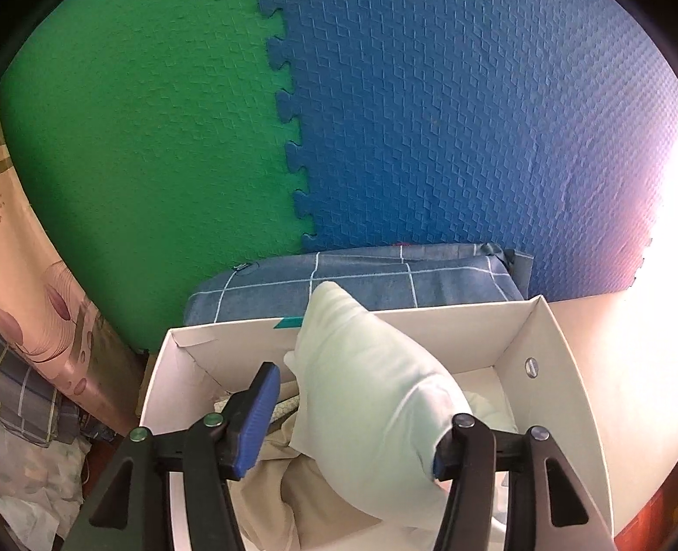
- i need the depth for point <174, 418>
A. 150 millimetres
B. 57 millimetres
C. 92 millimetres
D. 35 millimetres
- A. 150 millimetres
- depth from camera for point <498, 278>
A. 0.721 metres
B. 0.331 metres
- B. 0.331 metres
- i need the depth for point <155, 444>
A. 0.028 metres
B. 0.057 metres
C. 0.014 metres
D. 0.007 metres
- B. 0.057 metres
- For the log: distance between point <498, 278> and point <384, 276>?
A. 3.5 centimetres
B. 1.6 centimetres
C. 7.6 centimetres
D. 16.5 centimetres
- D. 16.5 centimetres
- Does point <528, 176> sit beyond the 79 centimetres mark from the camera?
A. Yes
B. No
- B. No
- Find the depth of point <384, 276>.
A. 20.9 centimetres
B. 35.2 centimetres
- B. 35.2 centimetres
